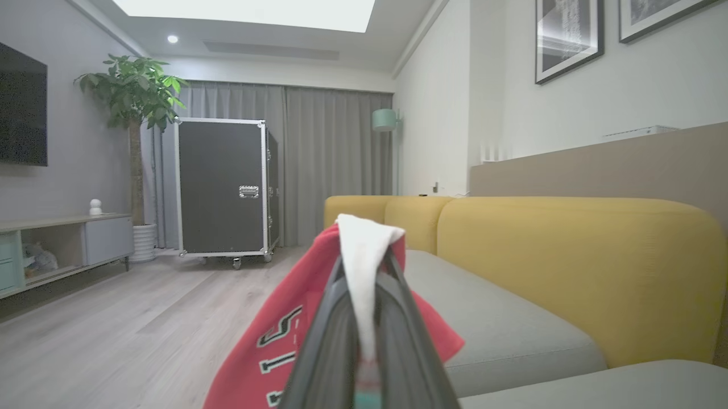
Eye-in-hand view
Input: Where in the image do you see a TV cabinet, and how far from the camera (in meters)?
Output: (63, 239), 1.8 m
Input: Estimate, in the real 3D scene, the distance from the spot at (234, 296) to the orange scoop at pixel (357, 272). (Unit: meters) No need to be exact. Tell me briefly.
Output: I can't spot any orange scoop.
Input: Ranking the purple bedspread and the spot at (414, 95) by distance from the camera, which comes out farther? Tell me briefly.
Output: I can't find the purple bedspread in this picture.
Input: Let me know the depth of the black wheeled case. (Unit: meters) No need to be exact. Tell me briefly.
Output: Estimated at 2.3 m.
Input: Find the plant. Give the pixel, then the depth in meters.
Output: (134, 91), 2.4 m
